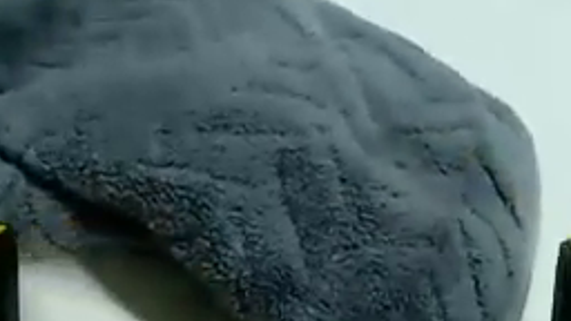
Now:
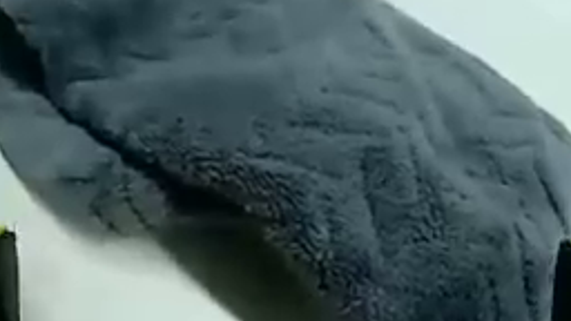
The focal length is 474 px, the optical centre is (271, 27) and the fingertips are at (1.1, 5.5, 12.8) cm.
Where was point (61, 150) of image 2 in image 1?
out of view
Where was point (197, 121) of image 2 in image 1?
[97, 131]
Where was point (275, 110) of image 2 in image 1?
[181, 114]
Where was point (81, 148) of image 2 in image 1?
out of view
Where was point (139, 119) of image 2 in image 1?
[38, 133]
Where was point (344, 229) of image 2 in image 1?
[260, 243]
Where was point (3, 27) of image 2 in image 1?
out of view
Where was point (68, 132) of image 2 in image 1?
out of view
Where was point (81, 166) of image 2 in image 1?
out of view
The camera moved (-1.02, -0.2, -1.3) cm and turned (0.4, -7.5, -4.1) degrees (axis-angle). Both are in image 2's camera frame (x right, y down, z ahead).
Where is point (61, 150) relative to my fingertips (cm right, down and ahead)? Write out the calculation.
In image 1: out of view, so can't triangulate
Depth by eye ≈ 16.3 cm
Right of the camera ≈ -8.0 cm
Down from the camera ≈ 4.7 cm
Offset = (right, down, depth) − fingertips = (-8.0, 4.7, 16.3) − (1.1, 5.5, 12.8) = (-9.1, -0.8, 3.5) cm
Between the fingers? no
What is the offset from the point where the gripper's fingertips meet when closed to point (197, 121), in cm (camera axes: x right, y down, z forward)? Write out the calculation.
In image 1: (97, 131)
Lens distortion: too large to triangulate
Depth by eye ≈ 14.7 cm
Right of the camera = (x − centre x) × depth ÷ focal length = (197 − 271) × 14.7 ÷ 474 = -2.3 cm
Down from the camera = (y − centre y) × depth ÷ focal length = (121 − 27) × 14.7 ÷ 474 = 2.9 cm
Offset = (right, down, depth) − fingertips = (-2.3, 2.9, 14.7) − (1.1, 5.5, 12.8) = (-3.4, -2.6, 1.9) cm
Between the fingers? no
